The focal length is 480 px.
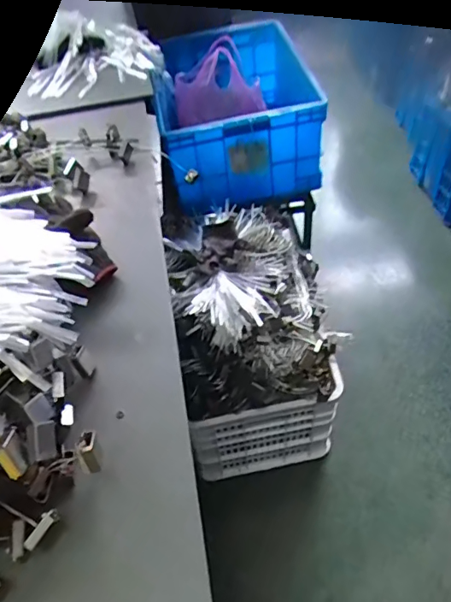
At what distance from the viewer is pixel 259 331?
0.903 m

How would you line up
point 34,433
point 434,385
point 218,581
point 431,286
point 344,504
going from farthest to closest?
point 431,286, point 434,385, point 344,504, point 218,581, point 34,433

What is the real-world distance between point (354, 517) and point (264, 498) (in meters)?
0.216

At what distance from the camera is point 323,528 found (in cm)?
113.6

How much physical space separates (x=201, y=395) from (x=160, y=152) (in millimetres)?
569

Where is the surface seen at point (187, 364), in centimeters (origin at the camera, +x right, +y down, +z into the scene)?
(-7.8, 13.0, 99.1)

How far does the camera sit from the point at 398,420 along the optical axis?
1.243 m

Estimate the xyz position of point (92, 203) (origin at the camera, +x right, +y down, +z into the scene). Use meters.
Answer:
(-0.226, -0.166, 0.821)

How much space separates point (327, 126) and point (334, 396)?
1.572 m

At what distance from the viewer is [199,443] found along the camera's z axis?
1.071m

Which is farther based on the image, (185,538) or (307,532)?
(307,532)

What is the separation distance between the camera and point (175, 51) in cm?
141.1

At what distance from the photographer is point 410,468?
1171 millimetres

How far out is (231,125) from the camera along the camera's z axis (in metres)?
1.066

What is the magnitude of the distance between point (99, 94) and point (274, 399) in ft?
2.435

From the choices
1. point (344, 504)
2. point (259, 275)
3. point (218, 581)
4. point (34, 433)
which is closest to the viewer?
point (34, 433)

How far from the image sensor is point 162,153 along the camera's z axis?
114.1cm

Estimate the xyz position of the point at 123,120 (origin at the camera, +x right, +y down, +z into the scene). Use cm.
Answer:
(-21.5, -38.0, 102.1)

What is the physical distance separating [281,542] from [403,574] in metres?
0.272

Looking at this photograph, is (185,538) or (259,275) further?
(259,275)

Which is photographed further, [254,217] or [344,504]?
[344,504]

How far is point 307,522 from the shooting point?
114.7cm

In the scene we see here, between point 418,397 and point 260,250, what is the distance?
60.9 cm
